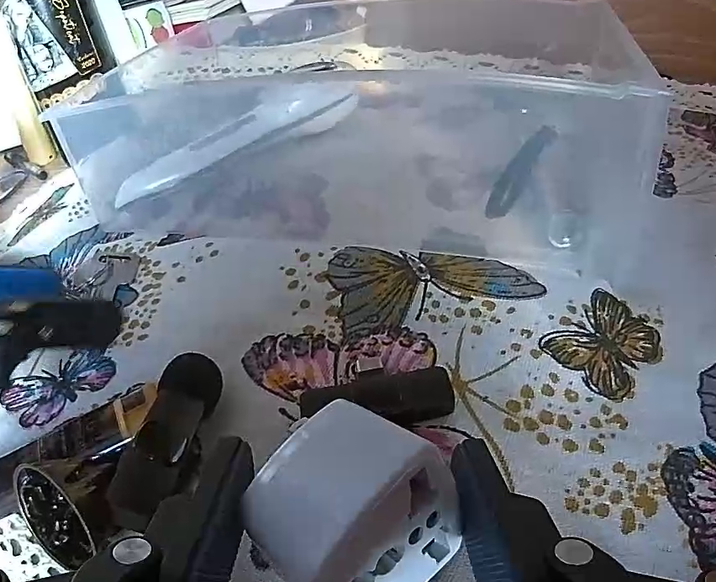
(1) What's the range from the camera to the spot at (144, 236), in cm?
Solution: Approx. 23.9 cm
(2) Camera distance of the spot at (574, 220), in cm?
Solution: Approx. 16.5 cm
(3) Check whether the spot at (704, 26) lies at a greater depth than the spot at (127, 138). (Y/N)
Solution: Y
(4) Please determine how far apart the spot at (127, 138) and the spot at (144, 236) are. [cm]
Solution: Approx. 5.5 cm
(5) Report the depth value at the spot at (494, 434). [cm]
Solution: Approx. 13.4 cm
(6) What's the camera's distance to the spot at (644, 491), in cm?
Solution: Approx. 11.2 cm
